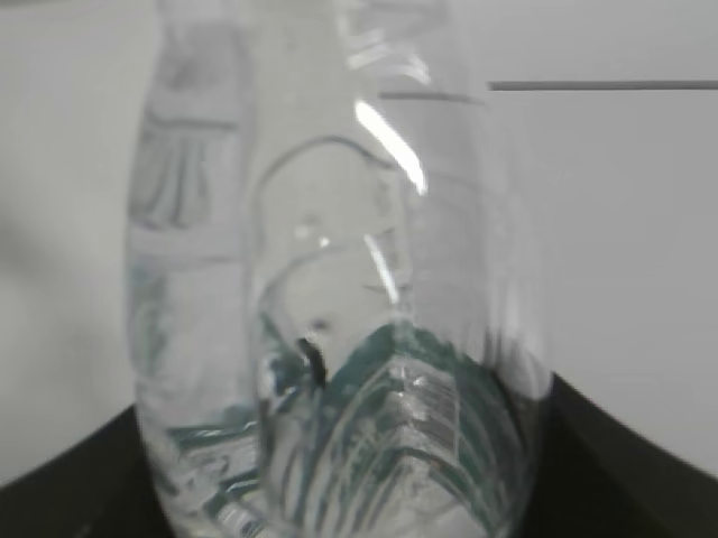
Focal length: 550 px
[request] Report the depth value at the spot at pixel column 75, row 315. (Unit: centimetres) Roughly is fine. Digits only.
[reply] 21
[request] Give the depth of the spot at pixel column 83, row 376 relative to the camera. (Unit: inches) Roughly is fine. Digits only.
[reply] 8
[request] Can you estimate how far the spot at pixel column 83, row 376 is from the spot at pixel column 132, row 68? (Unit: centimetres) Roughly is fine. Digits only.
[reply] 13
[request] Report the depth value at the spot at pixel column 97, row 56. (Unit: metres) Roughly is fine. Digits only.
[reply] 0.21
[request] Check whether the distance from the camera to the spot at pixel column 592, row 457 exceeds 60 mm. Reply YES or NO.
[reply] YES
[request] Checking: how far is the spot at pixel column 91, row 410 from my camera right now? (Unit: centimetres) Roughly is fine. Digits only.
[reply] 21
